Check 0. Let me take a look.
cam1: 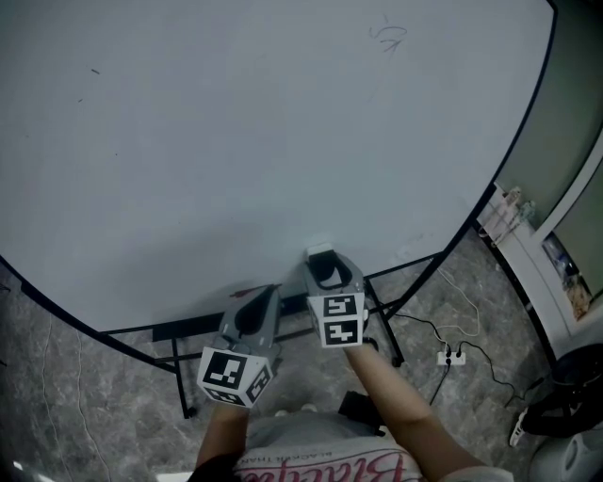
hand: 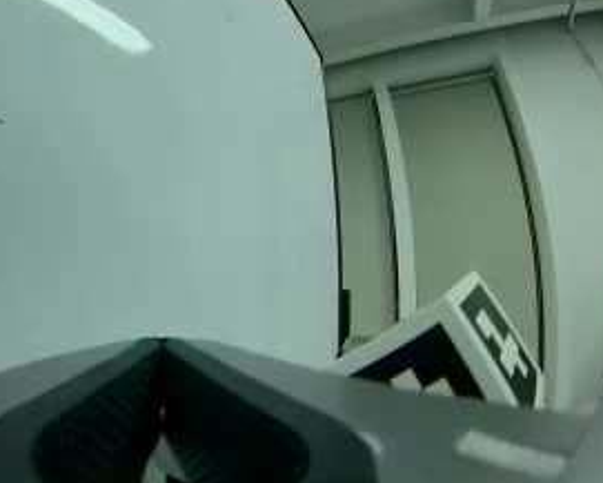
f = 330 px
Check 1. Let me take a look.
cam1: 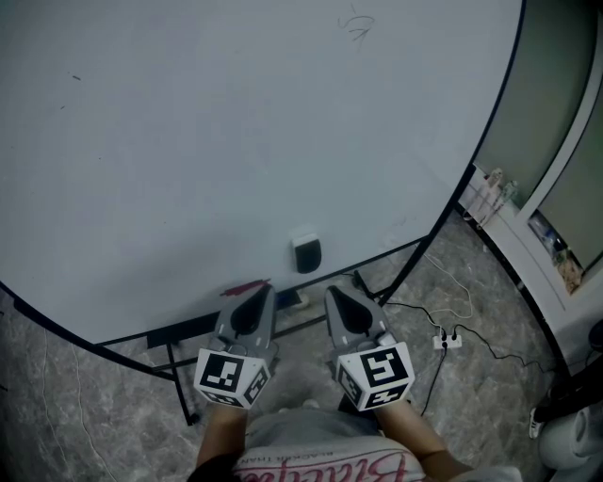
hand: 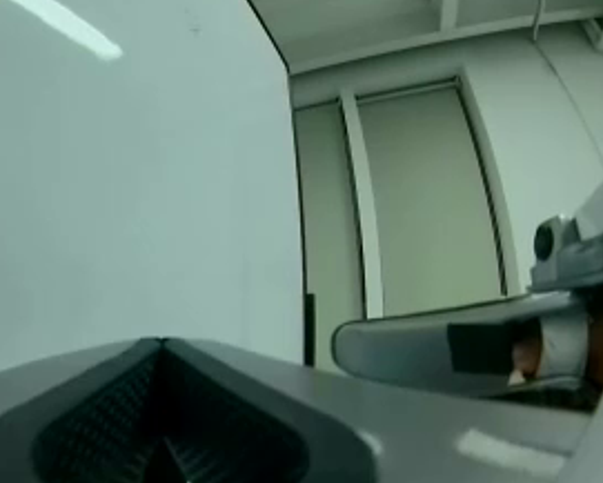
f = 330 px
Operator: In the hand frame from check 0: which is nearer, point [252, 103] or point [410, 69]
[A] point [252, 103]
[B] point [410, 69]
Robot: [A]
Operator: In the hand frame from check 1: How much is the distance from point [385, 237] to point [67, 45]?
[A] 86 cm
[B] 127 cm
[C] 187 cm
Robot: [C]
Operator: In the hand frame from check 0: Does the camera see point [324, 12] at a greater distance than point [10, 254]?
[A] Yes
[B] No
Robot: [A]
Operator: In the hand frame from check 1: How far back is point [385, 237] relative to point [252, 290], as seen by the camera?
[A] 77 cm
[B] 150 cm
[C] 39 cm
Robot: [B]
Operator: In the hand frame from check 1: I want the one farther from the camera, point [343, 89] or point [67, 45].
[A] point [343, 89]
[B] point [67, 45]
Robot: [A]
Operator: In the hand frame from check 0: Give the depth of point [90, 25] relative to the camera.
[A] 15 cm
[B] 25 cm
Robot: [A]
